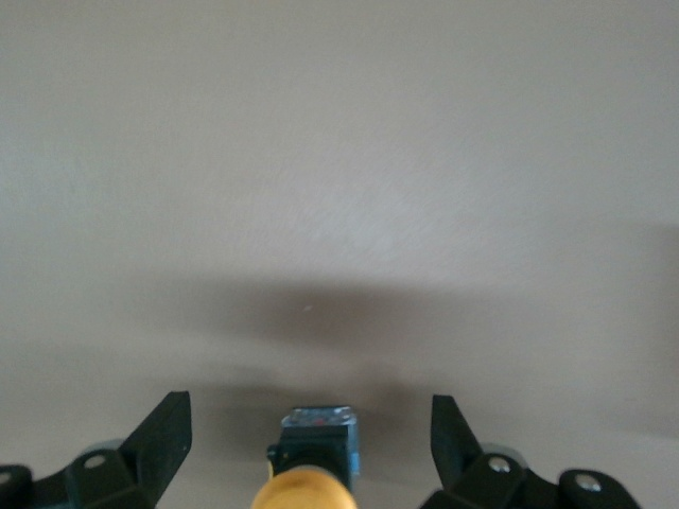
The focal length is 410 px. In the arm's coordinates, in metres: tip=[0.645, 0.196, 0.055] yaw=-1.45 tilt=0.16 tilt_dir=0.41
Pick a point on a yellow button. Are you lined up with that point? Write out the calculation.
Yellow button: pixel (306, 492)
Where the gripper would land: (326, 371)
Offset right in the picture ≈ -0.002 m
Offset up in the picture ≈ -0.026 m
Picture right, in the arm's axes = (cos(yaw), sin(yaw)) = (cos(-1.45), sin(-1.45)) = (0.121, -0.993)
Picture up, in the arm's axes = (-sin(yaw), cos(yaw)) = (0.993, 0.121)
Move = offset right × picture right + offset up × picture up = -0.002 × (0.121, -0.993) + (-0.026) × (0.993, 0.121) = (-0.026, -0.001) m
Goal = tip + move = (0.645, 0.196) + (-0.026, -0.001) = (0.619, 0.195) m
Length of the move = √((-0.026)² + (-0.001)²) = 0.026 m
Lined up (within 0.02 m)? 0.026 ≥ 0.02, so no
